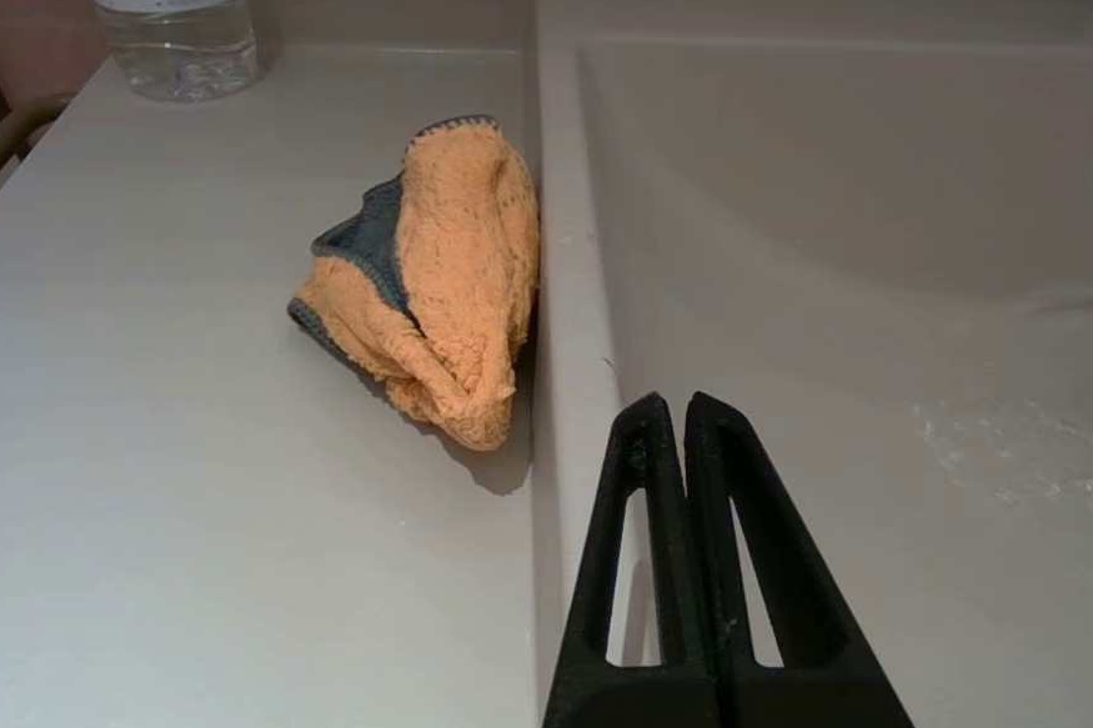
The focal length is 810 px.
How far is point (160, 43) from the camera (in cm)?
39.2
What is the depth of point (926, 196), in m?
0.395
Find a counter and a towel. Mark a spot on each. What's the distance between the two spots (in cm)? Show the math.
Counter: pixel (118, 521), depth ≈ 23.5 cm
Towel: pixel (425, 280), depth ≈ 22.0 cm
Offset across the image ≈ 11.4 cm
Depth offset = 23.5 − 22.0 = 1.5 cm
Total distance = √(offset across the image² + depth offset²) = √(11.4² + 1.5²) = 11.5 cm
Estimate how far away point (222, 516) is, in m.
0.238
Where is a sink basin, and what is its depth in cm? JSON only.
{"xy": [867, 521], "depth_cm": 29.7}
